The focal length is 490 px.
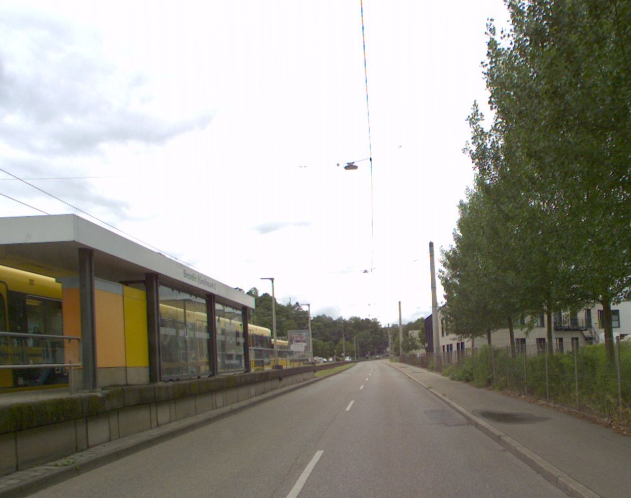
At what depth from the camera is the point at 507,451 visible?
680 cm

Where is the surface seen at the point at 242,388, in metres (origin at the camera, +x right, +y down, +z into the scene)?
(-2.38, 4.58, 16.20)

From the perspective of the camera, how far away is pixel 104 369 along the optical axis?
8.99 meters

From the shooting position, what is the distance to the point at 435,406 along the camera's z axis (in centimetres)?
1331

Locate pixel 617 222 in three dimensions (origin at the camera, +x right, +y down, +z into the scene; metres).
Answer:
(4.51, -0.42, 7.03)

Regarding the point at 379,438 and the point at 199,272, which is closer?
the point at 379,438

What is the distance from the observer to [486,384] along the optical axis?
60.8 feet

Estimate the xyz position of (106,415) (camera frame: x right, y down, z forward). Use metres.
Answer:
(-3.50, 2.80, 8.43)

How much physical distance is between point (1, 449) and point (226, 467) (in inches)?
105

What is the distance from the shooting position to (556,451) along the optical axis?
6032 mm

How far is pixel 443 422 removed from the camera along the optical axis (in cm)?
1035

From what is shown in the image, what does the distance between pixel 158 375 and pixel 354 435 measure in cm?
445

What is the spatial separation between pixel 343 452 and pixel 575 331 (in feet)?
175

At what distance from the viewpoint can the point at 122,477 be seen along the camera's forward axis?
6.24 meters

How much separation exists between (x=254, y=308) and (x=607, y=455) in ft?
46.5

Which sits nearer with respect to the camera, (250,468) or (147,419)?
(250,468)

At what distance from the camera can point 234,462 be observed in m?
6.75

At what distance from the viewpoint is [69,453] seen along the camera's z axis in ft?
23.8

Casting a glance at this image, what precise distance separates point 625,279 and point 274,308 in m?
16.5

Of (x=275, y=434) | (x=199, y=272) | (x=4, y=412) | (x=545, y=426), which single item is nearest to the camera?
(x=4, y=412)

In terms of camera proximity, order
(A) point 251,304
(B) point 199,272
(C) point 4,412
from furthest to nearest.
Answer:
(A) point 251,304, (B) point 199,272, (C) point 4,412

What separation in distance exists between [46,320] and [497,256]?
13.0m
